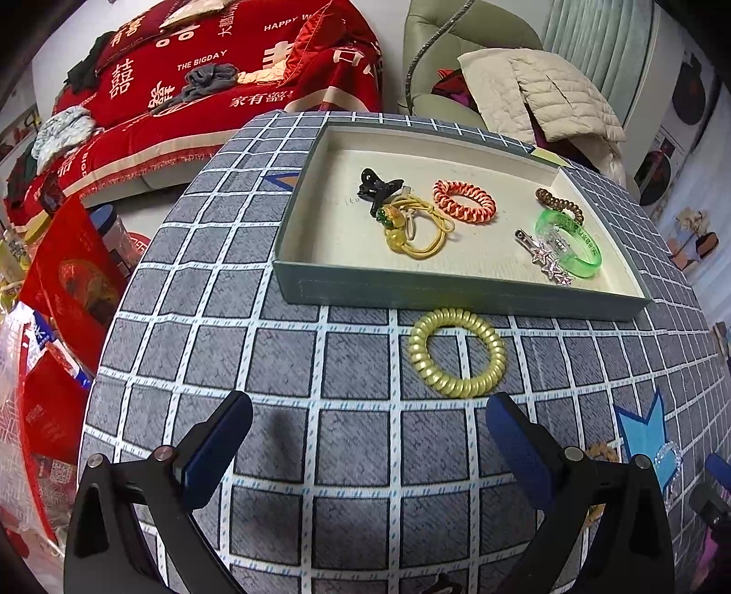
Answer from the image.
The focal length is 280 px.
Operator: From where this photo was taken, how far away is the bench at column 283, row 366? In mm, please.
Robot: Around 139 mm.
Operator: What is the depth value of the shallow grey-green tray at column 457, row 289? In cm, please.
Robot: Depth: 14.5 cm.
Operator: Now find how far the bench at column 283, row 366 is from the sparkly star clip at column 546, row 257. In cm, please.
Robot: Estimated: 20.7 cm.
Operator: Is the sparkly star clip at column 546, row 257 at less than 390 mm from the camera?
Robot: yes
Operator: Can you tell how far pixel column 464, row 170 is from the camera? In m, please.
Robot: Approximately 0.266 m.
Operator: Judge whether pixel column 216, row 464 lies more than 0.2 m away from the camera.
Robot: no
